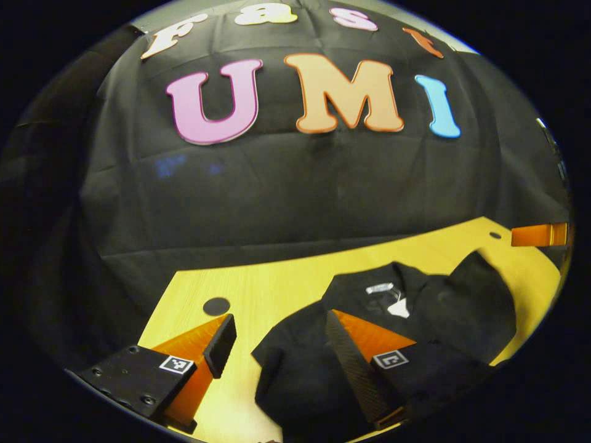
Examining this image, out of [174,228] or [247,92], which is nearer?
[247,92]

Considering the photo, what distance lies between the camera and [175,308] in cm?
27.8

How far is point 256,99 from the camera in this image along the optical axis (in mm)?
404

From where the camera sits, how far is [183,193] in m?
0.486

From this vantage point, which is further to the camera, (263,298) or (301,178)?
(301,178)

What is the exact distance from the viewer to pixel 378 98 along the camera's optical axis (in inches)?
16.29

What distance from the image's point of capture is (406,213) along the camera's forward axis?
573 mm

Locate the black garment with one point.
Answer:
(439, 307)

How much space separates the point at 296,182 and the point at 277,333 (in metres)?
0.409

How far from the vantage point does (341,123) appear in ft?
1.477

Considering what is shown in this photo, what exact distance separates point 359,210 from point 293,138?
0.298 meters

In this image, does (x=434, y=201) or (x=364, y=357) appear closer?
(x=364, y=357)

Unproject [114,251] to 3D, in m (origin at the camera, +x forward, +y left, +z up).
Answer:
(0.488, 0.678, -0.128)

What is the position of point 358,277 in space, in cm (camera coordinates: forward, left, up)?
(33.7, -11.9, -11.8)

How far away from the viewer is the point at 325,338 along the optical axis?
0.708 ft

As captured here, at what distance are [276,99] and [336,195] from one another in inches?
13.48

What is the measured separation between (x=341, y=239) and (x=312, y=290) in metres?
0.295

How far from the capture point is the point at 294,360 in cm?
18.1

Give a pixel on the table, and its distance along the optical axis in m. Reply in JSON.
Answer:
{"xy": [279, 283], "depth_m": 0.360}
